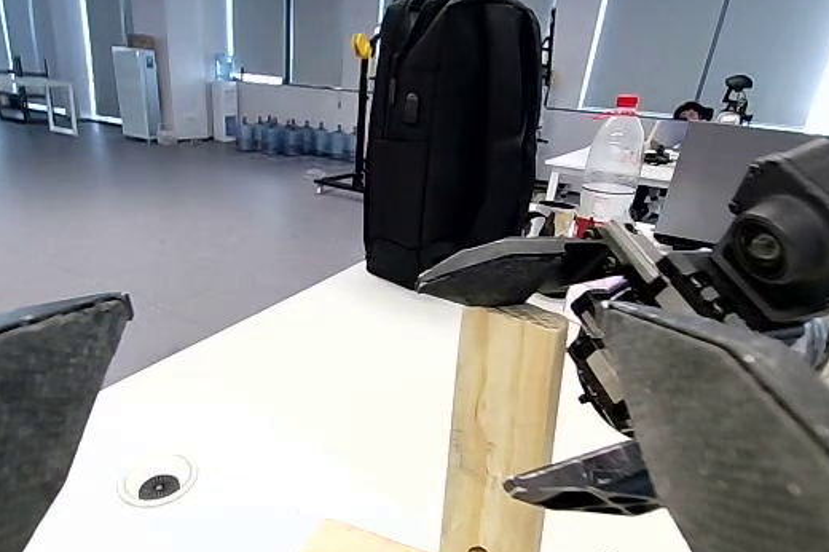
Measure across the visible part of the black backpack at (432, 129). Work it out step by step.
Actual size: about 24.0 cm
Edge pixels: (370, 124), (534, 138)
Apparent size = sqrt((534 - 370)^2 + (138 - 124)^2) = 165 px
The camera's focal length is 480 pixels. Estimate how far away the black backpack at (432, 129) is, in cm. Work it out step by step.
Distance = focal length * actual size / apparent size = 480 * 24.0 / 165 = 69.8 cm
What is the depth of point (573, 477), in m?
0.155
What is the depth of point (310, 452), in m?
0.421
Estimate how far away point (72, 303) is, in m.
0.078
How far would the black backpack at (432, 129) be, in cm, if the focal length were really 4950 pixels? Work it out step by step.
Distance = focal length * actual size / apparent size = 4950 * 24.0 / 165 = 720.0 cm
